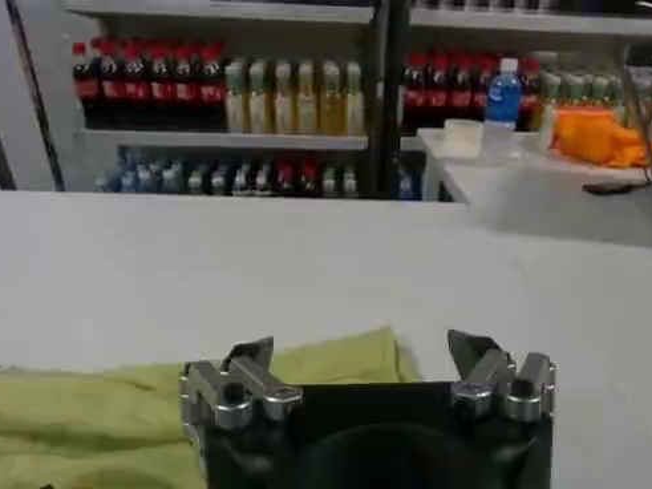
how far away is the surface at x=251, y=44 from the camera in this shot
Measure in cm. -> I'd say 156.3 centimetres.
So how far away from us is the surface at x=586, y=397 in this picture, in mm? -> Close to 320 millimetres.
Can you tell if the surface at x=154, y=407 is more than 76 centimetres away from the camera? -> no
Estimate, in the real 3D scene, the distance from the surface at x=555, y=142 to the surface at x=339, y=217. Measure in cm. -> I get 70.1 centimetres.
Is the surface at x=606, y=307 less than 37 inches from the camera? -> yes
